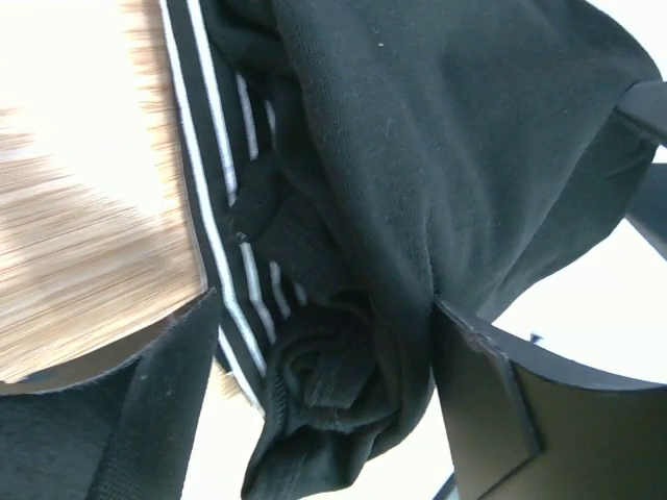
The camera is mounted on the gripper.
How far back from the lens is the striped cloth at <214, 207>? Tell me briefly.
About 14.4 centimeters.
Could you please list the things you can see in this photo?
I can see a dark crumpled cloth with white stripes, a light wood-grain surface, a plain white area and dark gripper fingers at the edges.
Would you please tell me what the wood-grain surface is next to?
The wood-grain surface is next to the striped edge of a dark piece of fabric.
Which sits closer to the camera, the point at <371, 375> or the point at <337, 209>, in this frame? Tell me briefly.
Should be the point at <337, 209>.
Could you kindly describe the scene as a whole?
This is a close-up of a bunched, dark fabric item with white stripes along one side. Dark gripper fingers reach in from the bottom corners and the right edge. A pale wood-grain surface shows on the left, and a bright white area shows on the right.
In the actual world, the striped cloth at <214, 207> is how far from the point at <206, 169>? Tell me briefly.
Roughly 1.4 centimeters in a straight line.
Length of the straight line joining the point at <54, 350> and the point at <163, 442>? Tell me briefly.
I get 5.7 centimeters.
